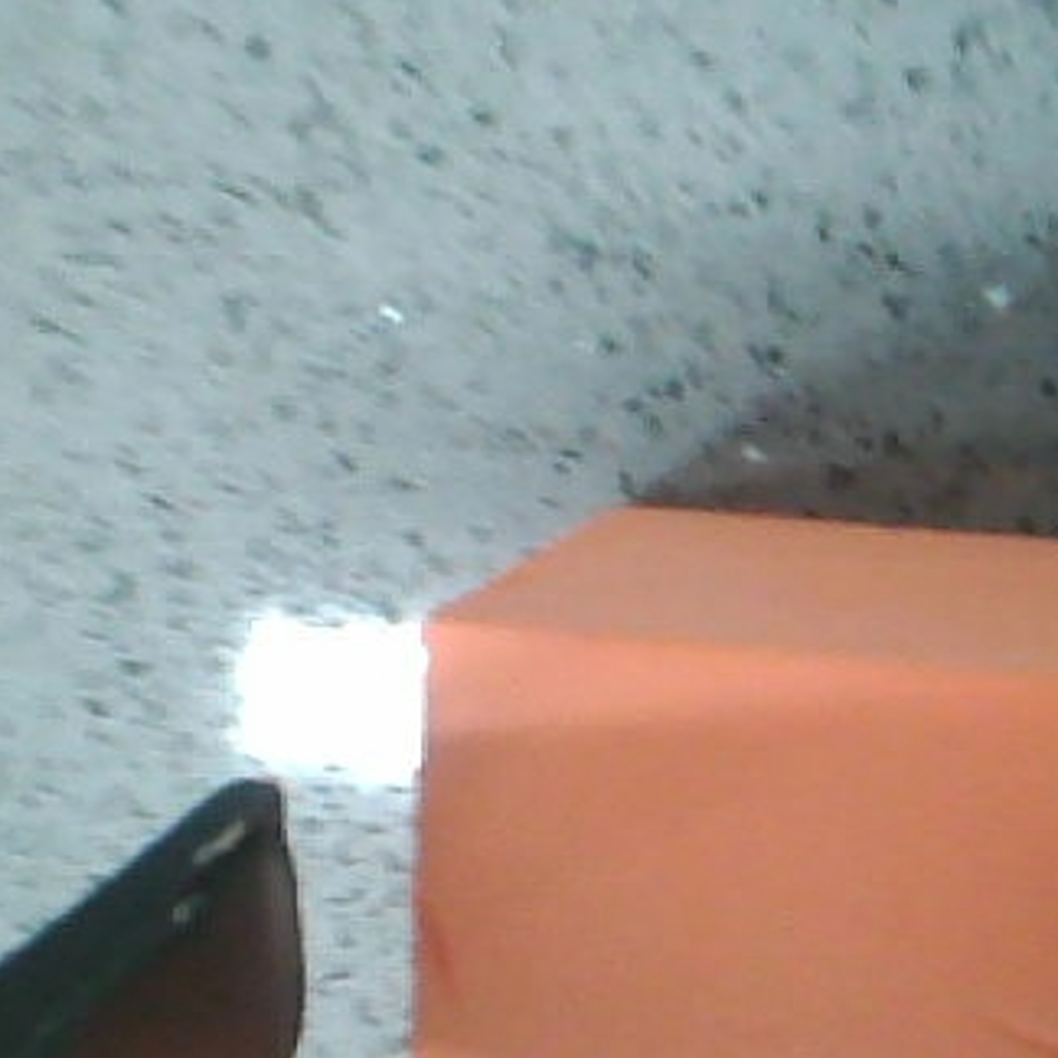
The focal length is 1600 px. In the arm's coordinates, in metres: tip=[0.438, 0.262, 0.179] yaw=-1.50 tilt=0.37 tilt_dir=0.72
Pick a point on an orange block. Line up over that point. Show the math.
Orange block: at (827, 831)
Spot straight below the gripper: (798, 893)
Gap right in the picture ≈ 0.003 m
Gap up in the picture ≈ 0.005 m
Picture right, in the arm's axes = (cos(yaw), sin(yaw)) = (cos(-1.50), sin(-1.50)) = (0.071, -0.997)
Picture up, in the arm's axes = (-sin(yaw), cos(yaw)) = (0.997, 0.071)
Move = gap right × picture right + gap up × picture up = 0.003 × (0.071, -0.997) + 0.005 × (0.997, 0.071) = (0.005, -0.003) m
Target = tip + move = (0.438, 0.262) + (0.005, -0.003) = (0.443, 0.259) m
Distance to move = √(0.005² + (-0.003)²) = 0.006 m
Lined up before the move (within 0.02 m)? 0.006 < 0.02, so yes
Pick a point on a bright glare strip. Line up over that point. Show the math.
Bright glare strip: at (328, 684)
Spot straight below the gripper: (798, 893)
Gap right in the picture ≈ -0.067 m
Gap up in the picture ≈ 0.002 m
Picture right, in the arm's axes = (cos(yaw), sin(yaw)) = (cos(-1.50), sin(-1.50)) = (0.071, -0.997)
Picture up, in the arm's axes = (-sin(yaw), cos(yaw)) = (0.997, 0.071)
Move = gap right × picture right + gap up × picture up = -0.067 × (0.071, -0.997) + 0.002 × (0.997, 0.071) = (-0.003, 0.067) m
Target = tip + move = (0.438, 0.262) + (-0.003, 0.067) = (0.435, 0.329) m
Distance to move = √((-0.003)² + 0.067²) = 0.067 m
Lined up before the move (within 0.02 m)? 0.067 ≥ 0.02, so no
